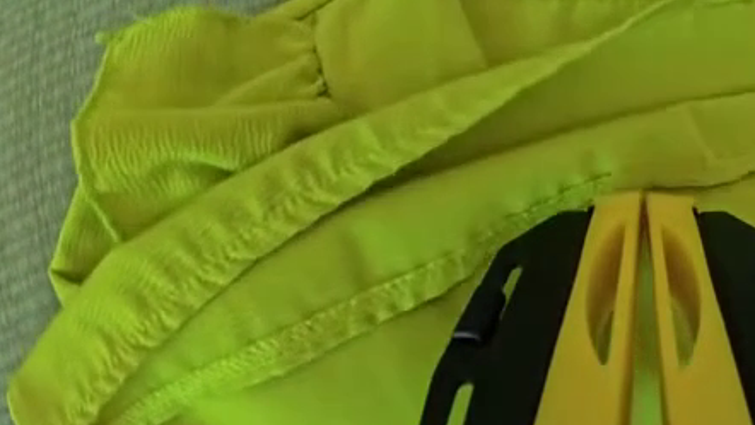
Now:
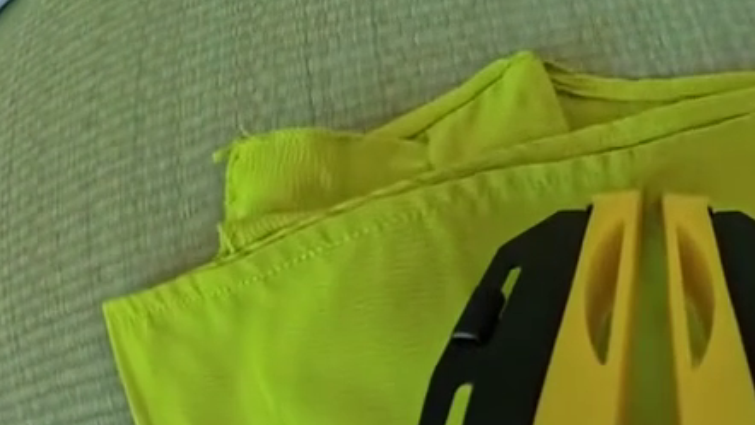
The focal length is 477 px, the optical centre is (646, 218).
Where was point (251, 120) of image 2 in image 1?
[146, 7]
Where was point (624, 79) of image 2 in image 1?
out of view
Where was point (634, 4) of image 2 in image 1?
out of view
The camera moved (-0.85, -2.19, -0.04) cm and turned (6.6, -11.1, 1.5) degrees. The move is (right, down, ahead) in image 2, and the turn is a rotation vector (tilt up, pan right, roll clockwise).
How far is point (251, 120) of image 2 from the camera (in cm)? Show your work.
In image 1: (146, 7)
Lens distortion: too large to triangulate
Depth ≈ 16.3 cm
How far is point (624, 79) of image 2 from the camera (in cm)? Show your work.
In image 1: out of view, so can't triangulate
Depth ≈ 21.1 cm
